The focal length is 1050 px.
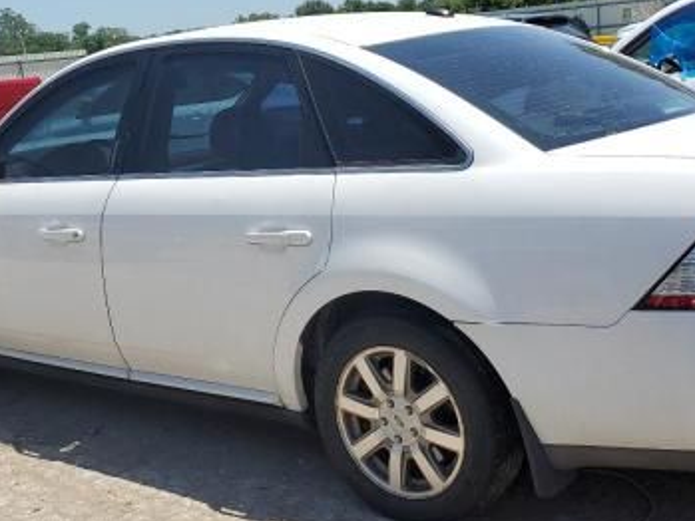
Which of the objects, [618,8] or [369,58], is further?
[618,8]

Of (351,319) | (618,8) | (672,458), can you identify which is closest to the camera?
(672,458)

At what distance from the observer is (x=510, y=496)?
357 cm

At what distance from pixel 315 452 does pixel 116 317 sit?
0.94 meters

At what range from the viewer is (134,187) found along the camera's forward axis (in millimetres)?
4008

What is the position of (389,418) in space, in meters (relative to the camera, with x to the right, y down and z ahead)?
(0.13, 0.50, 3.34)

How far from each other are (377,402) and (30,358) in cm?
197

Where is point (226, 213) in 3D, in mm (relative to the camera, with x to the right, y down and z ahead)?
(-416, -160, 3637)

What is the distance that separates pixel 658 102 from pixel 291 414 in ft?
5.59

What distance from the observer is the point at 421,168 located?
322 centimetres

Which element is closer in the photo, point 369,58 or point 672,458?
point 672,458

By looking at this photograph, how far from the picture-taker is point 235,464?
4.14 m

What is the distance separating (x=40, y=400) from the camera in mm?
5119

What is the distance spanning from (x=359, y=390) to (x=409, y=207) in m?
0.66

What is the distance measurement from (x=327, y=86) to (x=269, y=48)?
0.34 m

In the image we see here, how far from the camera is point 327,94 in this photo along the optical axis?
140 inches

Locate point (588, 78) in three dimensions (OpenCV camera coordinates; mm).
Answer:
(866, -655, 3754)

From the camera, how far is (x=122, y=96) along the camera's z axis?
422cm

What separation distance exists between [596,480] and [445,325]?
0.95m

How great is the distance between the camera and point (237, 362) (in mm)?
3736

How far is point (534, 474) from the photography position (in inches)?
121

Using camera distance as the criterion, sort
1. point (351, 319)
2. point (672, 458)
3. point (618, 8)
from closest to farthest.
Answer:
point (672, 458)
point (351, 319)
point (618, 8)

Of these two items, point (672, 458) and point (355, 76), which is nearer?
point (672, 458)
